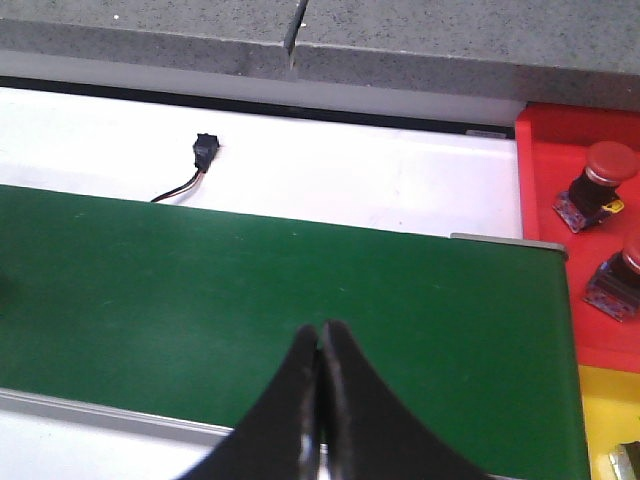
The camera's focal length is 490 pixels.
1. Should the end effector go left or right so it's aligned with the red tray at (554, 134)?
right
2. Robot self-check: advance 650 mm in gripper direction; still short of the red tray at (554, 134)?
no
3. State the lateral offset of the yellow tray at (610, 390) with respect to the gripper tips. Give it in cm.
right by 20 cm
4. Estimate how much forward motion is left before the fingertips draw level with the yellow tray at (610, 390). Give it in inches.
7 in
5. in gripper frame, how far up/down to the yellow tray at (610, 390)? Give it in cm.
down by 15 cm
